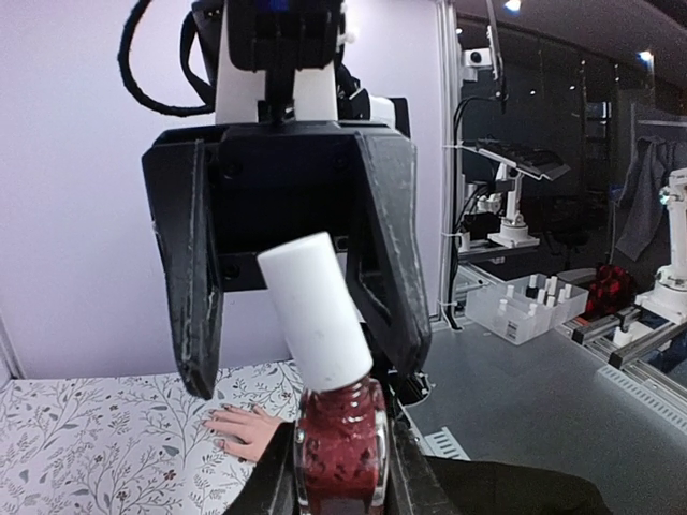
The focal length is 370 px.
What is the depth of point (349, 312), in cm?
7.2
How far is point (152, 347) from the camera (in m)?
0.663
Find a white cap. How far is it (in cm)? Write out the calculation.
Location: (302, 273)
Endpoints: (291, 243), (343, 386)
Apparent size = √((343 - 291)² + (386 - 243)²) = 152 px
Actual size ≈ 3.0 cm
Depth = focal length × actual size / apparent size = 370 × 3.0 / 152 = 7.3 cm
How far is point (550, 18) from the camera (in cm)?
265.8
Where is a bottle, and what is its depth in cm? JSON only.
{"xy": [341, 423], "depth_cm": 7.0}
